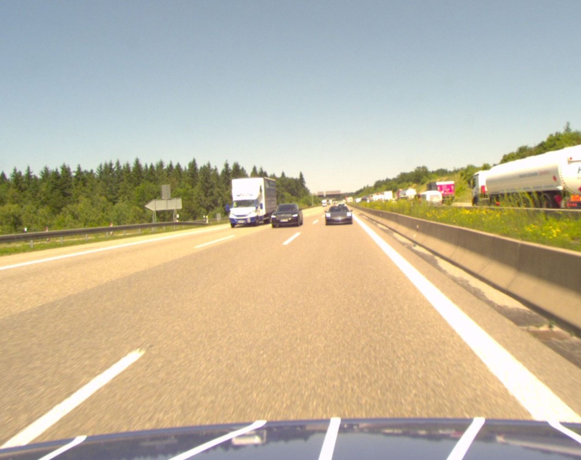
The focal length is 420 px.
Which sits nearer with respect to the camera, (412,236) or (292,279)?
(292,279)

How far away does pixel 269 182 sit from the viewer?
119ft

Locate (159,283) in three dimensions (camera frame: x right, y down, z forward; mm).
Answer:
(-2748, 1138, 9708)

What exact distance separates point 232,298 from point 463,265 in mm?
4816

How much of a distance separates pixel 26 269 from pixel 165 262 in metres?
3.98

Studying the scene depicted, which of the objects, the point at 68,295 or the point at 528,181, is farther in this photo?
the point at 528,181

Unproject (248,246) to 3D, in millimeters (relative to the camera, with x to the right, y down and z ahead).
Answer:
(-1501, 625, 17122)

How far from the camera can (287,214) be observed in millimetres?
28440

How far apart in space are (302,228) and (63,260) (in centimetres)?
1426

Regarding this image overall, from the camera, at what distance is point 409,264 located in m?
10.6

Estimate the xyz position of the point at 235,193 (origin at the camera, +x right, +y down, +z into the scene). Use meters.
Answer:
(-4.01, -2.91, 33.64)

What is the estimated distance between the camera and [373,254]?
12782mm

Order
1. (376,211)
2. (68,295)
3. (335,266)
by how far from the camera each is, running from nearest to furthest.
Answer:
(68,295)
(335,266)
(376,211)

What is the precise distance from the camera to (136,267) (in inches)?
499

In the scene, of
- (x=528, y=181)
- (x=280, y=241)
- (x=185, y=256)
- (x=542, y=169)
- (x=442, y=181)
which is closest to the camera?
(x=185, y=256)

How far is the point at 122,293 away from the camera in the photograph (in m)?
8.96

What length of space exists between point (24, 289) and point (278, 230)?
16.7 metres

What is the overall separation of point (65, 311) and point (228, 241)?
12272 millimetres

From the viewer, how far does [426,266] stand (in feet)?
33.6

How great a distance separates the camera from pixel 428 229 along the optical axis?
42.9 ft

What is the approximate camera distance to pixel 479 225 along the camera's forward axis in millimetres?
10549

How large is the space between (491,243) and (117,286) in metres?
7.82

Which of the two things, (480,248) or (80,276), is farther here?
(80,276)
